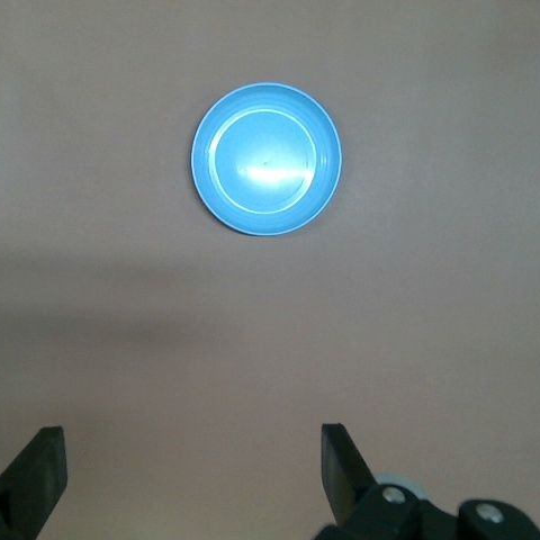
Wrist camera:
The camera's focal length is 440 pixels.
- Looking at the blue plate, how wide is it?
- 20 cm
